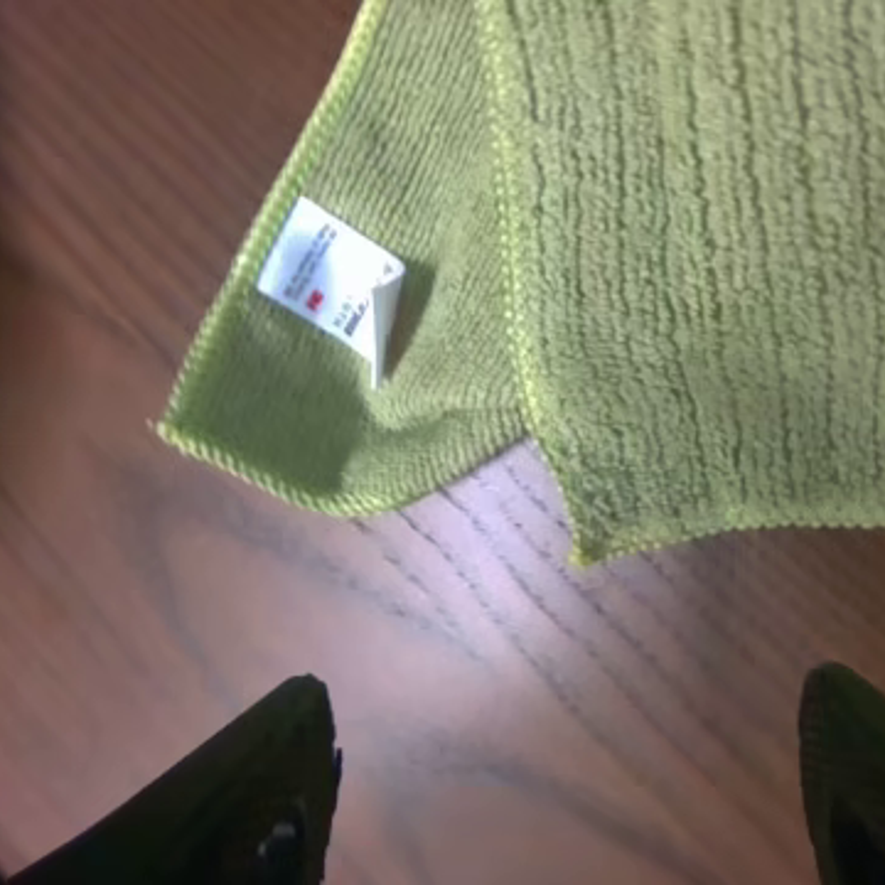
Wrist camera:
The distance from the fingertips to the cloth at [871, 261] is 9 centimeters.
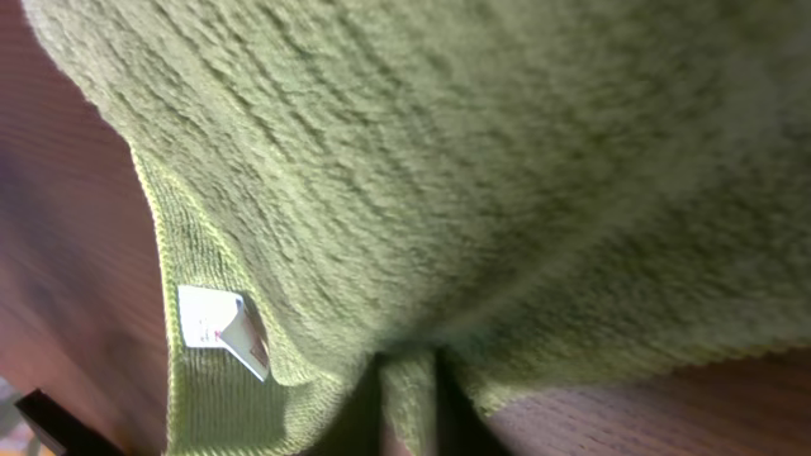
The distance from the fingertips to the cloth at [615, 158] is 6 centimeters.
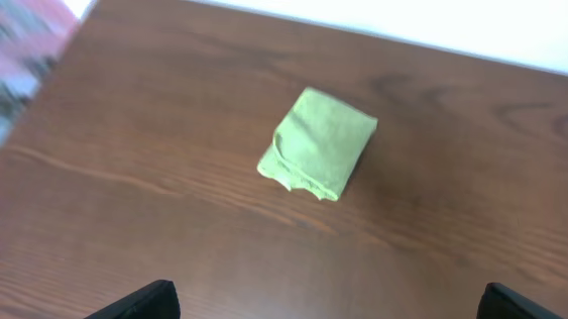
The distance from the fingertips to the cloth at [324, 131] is 37 centimeters.
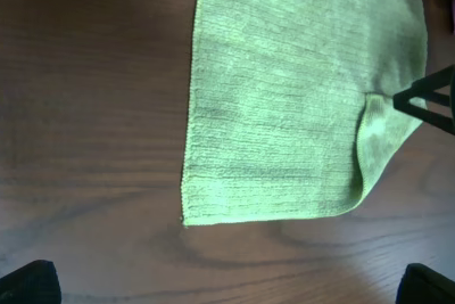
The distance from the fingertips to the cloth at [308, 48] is 29 centimeters.
